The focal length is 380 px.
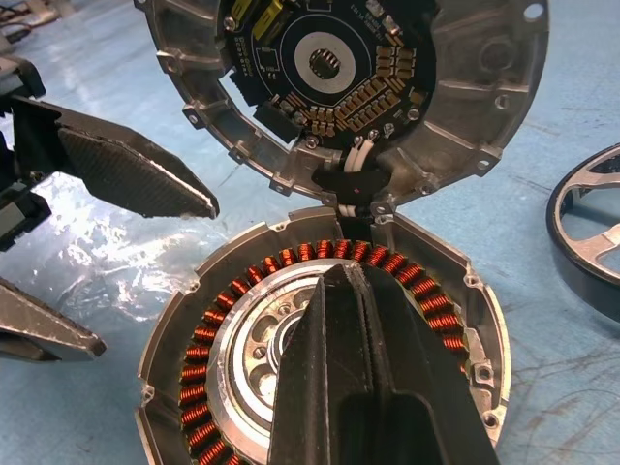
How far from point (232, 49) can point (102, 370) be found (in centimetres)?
13.2

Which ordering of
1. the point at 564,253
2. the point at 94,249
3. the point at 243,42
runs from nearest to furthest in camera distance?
the point at 243,42 < the point at 564,253 < the point at 94,249

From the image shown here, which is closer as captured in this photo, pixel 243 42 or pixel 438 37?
pixel 438 37

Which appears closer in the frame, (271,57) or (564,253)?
(271,57)

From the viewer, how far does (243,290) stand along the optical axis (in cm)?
12.2

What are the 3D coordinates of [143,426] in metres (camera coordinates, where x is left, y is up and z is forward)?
(0.039, -0.047, 0.093)

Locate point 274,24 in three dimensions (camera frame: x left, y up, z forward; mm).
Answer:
(7, 51, 92)

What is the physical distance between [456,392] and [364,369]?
0.59 inches

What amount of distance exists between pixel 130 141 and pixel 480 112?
0.313 ft

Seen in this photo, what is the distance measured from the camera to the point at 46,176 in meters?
0.138

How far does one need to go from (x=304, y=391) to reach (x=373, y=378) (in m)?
0.011

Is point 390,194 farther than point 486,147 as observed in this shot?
Yes

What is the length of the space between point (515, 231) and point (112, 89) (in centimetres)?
38.1

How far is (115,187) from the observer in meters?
0.125

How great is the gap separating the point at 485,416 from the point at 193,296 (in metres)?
0.089

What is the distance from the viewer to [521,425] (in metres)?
0.106

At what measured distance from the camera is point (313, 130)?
111 millimetres

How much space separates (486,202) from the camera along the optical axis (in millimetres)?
161

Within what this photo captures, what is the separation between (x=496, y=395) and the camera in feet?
0.282

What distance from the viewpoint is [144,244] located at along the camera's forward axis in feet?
0.659

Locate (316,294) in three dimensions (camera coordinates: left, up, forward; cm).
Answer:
(-0.2, -1.3, 8.4)

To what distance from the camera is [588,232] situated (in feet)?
0.451

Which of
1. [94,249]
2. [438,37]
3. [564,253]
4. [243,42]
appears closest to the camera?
[438,37]
